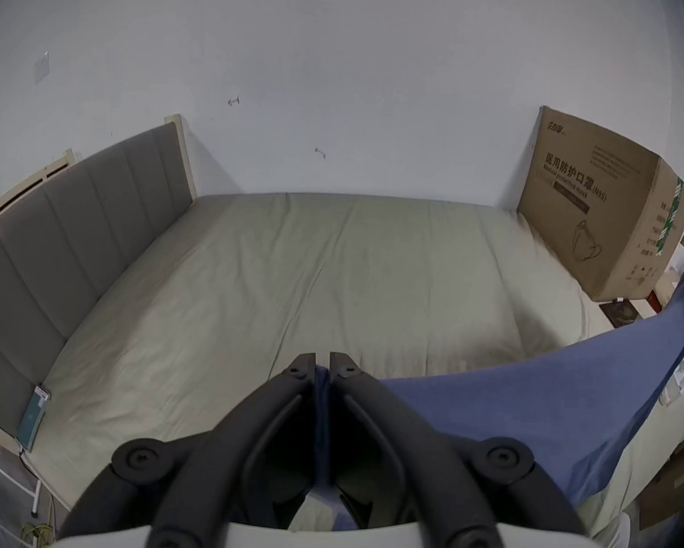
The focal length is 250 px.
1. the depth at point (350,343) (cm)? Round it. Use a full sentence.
Measured from the camera, point (350,343) is 47cm away.
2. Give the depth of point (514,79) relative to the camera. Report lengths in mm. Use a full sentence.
From the viewpoint of this photo, point (514,79) is 643mm away.
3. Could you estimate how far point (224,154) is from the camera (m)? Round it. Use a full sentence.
Point (224,154) is at a depth of 0.89m.
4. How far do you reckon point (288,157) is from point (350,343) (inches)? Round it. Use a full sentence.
Point (288,157) and point (350,343) sit about 30in from each other.
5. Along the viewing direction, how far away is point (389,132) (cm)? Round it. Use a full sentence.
Point (389,132) sits 84cm from the camera.
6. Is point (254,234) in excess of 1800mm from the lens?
No
